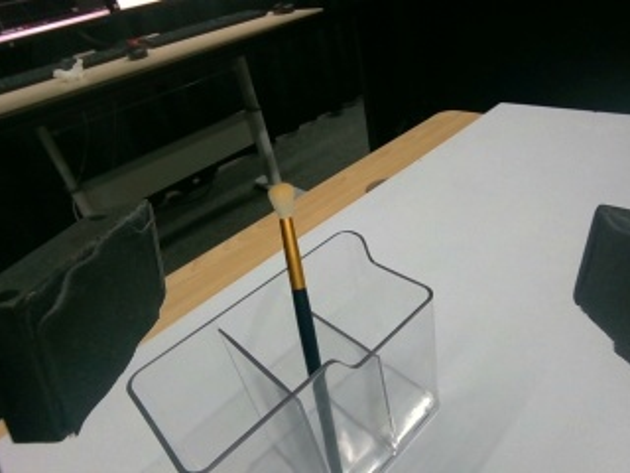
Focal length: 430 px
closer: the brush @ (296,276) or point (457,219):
brush @ (296,276)
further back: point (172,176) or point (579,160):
point (172,176)
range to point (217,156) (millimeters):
1840
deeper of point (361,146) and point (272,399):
point (361,146)
